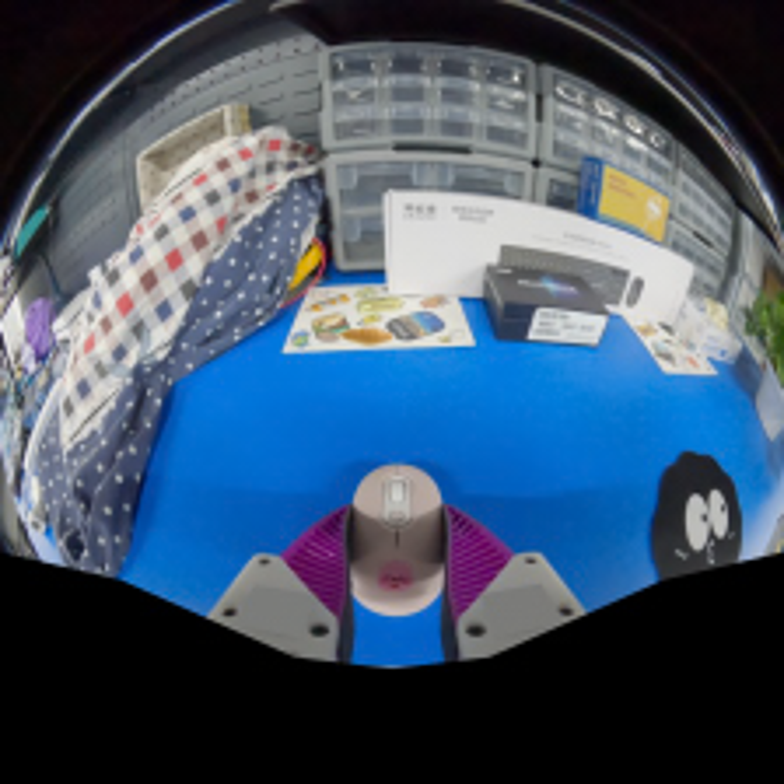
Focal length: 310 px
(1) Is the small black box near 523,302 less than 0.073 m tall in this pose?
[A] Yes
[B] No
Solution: A
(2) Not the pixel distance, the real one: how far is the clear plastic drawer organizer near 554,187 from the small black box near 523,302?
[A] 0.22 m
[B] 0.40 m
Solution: A
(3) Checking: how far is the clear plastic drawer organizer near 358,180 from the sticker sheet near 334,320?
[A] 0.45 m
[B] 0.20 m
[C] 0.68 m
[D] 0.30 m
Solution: B
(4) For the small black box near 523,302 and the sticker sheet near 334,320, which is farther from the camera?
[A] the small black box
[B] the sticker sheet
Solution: B
